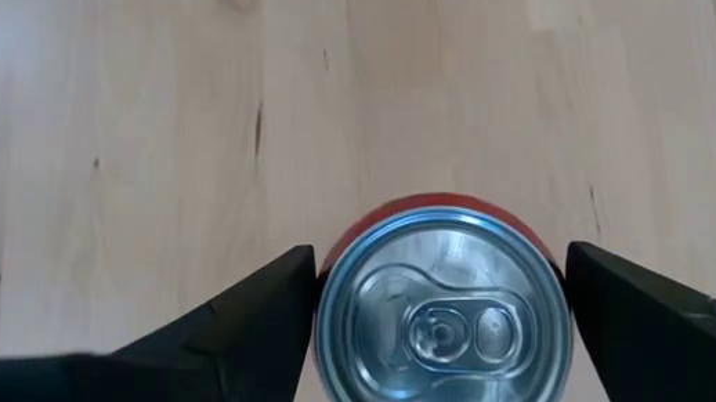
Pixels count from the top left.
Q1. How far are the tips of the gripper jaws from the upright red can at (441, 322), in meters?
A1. Roughly 0.017 m.

